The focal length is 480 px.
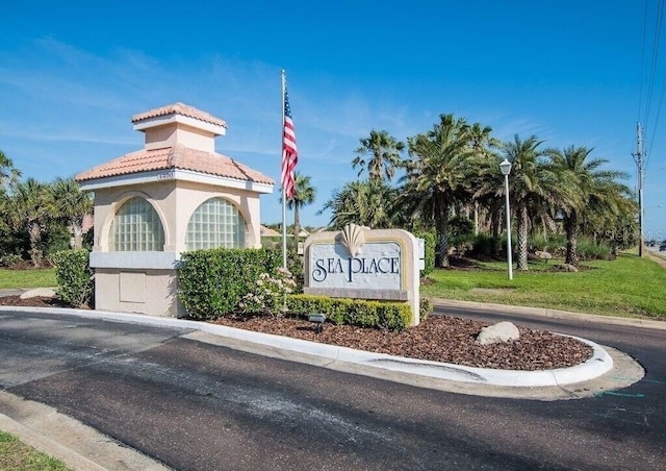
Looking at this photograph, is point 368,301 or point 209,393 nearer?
point 209,393

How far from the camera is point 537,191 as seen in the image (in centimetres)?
2352

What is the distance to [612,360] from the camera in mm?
7547

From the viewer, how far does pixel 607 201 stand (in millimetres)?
26344

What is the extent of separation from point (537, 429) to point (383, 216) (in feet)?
90.4

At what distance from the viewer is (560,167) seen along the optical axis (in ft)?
82.4

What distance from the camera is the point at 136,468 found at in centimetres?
403

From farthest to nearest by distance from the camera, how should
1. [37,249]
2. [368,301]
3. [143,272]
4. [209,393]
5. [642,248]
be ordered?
1. [642,248]
2. [37,249]
3. [143,272]
4. [368,301]
5. [209,393]

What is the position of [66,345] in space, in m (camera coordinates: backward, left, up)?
(-8.08, 4.52, -1.86)

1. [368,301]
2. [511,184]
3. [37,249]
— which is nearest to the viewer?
[368,301]

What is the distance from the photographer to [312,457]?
13.6 ft

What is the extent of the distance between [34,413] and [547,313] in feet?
38.3

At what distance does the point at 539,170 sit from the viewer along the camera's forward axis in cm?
2439

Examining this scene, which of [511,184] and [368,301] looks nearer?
[368,301]

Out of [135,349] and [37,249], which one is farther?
[37,249]

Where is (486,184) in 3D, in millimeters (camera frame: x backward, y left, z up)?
(-25391, -8169, 2686)

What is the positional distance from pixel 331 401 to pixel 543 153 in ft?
76.2

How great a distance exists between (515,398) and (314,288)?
4.95m

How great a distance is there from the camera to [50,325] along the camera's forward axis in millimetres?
9844

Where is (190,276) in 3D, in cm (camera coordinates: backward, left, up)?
(-980, 292, -84)

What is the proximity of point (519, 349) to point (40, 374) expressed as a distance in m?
6.93

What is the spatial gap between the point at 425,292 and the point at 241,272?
27.7ft

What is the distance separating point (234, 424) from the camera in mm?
4836
